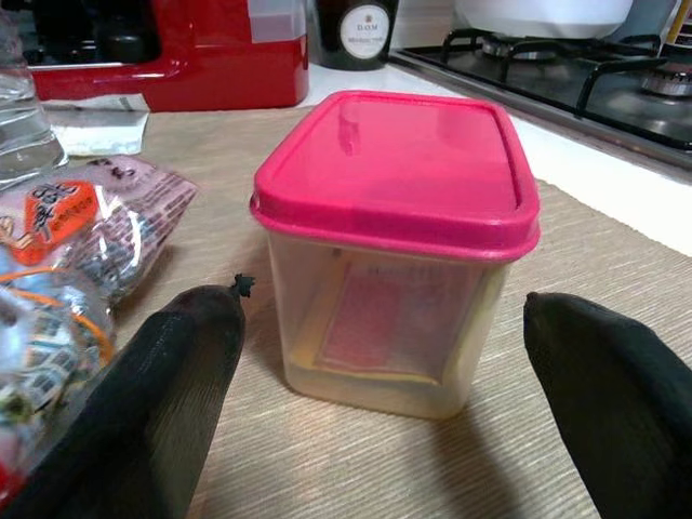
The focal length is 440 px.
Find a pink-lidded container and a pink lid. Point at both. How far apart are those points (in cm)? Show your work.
Pink-lidded container: pixel (395, 202), depth ≈ 9.1 cm
Pink lid: pixel (390, 172), depth ≈ 10.7 cm
Offset across the image ≈ 1.0 cm
Depth offset = 10.7 - 9.1 = 1.6 cm
Total distance = sqrt(offset across the image^2 + depth offset^2) = sqrt(1.0^2 + 1.6^2) = 1.9 cm
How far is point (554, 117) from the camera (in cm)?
35.7
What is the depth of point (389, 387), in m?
0.12
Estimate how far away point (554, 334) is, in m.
0.09
